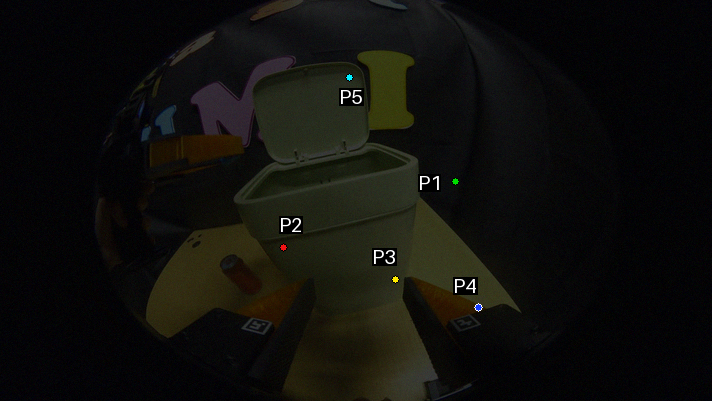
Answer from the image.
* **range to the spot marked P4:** 73 millimetres.
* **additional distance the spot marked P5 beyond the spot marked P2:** 61 millimetres.
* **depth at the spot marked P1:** 632 millimetres.
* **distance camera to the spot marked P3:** 245 millimetres.
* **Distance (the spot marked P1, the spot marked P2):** 683 millimetres.
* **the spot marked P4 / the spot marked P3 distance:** 181 millimetres.
